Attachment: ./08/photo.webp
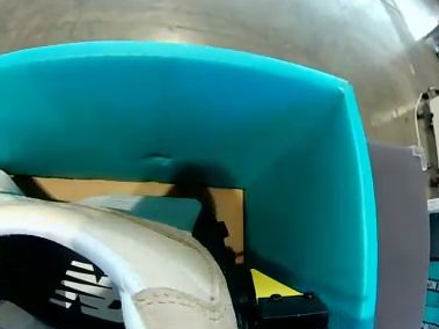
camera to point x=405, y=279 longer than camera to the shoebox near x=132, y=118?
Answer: Yes.
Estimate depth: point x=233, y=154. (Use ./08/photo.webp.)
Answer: 14.1cm.
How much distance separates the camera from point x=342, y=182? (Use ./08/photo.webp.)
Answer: 8.8cm.
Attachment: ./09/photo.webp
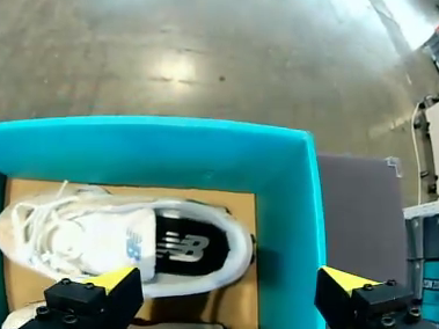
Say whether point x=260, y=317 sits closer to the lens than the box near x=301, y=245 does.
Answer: No.
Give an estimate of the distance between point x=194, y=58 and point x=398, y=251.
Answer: 135.9cm.
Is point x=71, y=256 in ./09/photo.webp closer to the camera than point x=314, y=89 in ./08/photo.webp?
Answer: No.
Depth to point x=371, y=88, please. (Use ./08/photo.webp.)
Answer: 146.8cm.
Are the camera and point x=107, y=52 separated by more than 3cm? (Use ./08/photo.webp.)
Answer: Yes.
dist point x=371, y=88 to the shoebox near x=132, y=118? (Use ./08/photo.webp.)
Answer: 185.5cm.
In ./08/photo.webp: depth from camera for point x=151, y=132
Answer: 11.7cm.
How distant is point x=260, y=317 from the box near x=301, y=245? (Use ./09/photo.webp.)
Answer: 14.0cm.
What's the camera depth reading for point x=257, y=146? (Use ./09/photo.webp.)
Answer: 20.2cm.
